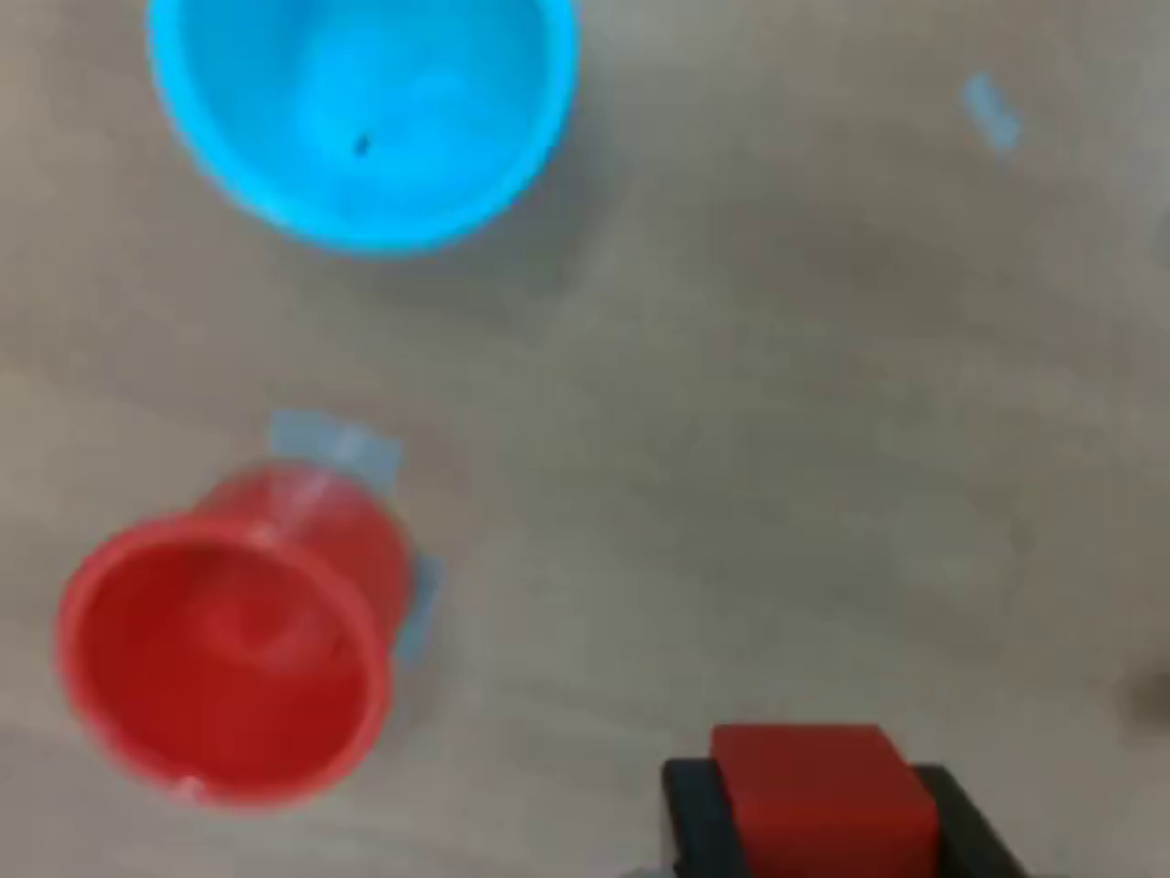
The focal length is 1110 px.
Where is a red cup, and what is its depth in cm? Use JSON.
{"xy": [222, 637], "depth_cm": 39.2}
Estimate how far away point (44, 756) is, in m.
0.423
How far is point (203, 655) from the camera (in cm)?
38.5
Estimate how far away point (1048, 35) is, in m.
0.318
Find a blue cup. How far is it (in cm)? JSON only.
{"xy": [364, 107], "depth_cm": 33.2}
